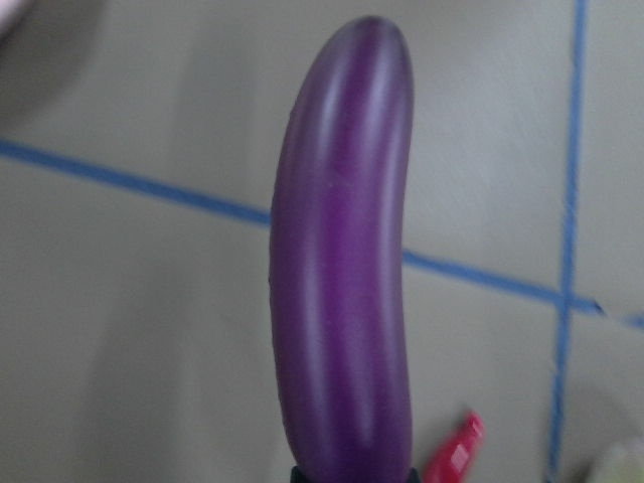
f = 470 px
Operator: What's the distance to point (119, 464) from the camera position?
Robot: Depth: 254 mm.
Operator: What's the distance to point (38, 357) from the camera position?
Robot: Depth: 260 mm.
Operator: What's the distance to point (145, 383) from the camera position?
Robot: Depth: 264 mm.
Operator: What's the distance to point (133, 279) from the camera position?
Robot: Depth: 275 mm.
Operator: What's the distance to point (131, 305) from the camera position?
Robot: Depth: 272 mm.
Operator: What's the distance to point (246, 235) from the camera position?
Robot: Depth: 290 mm.
